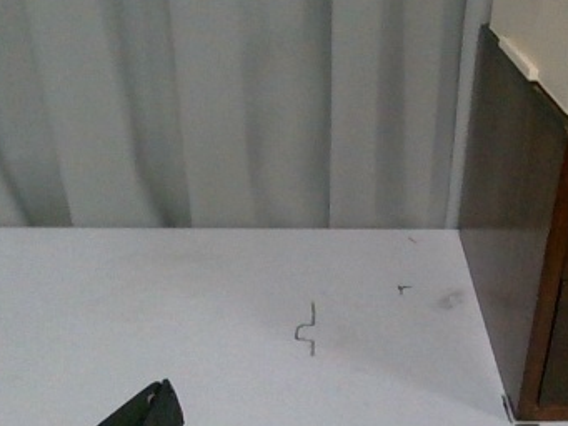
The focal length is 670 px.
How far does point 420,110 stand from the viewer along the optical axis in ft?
2.052

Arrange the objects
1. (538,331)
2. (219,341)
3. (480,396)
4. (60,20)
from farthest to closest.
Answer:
1. (60,20)
2. (219,341)
3. (480,396)
4. (538,331)

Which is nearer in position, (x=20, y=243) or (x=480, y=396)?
(x=480, y=396)

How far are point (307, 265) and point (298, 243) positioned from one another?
0.042 metres

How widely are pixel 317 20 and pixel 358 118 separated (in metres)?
0.097

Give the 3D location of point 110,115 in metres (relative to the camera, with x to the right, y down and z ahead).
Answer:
(-0.158, -0.090, 0.652)

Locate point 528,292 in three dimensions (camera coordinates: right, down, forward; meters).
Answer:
(0.152, 0.049, 0.396)

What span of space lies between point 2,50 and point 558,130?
50.7 cm

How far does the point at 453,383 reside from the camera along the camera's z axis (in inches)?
18.74

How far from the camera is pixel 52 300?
0.614m

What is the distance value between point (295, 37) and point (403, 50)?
0.098 m

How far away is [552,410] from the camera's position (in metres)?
0.423

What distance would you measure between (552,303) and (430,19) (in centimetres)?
30.6

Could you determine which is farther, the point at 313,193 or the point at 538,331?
the point at 313,193

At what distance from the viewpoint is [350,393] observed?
0.477 m

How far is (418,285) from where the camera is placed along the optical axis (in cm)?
60.1

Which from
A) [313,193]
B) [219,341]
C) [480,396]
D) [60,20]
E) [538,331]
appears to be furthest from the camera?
[313,193]

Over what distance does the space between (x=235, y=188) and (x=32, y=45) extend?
0.220 metres

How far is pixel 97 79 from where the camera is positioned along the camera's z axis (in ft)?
2.080

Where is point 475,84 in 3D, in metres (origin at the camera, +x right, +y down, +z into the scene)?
(0.173, -0.117, 0.591)

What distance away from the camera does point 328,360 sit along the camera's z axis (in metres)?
0.515

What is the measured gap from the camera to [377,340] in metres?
0.532

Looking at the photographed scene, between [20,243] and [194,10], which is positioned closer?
[194,10]
